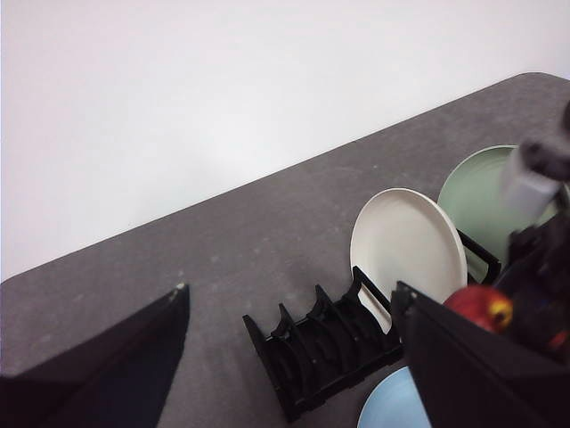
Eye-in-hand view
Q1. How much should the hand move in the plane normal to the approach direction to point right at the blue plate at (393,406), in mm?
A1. 119 mm right and 306 mm down

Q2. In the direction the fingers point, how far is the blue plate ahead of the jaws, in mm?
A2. 253 mm

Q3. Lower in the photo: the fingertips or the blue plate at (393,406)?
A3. the blue plate at (393,406)

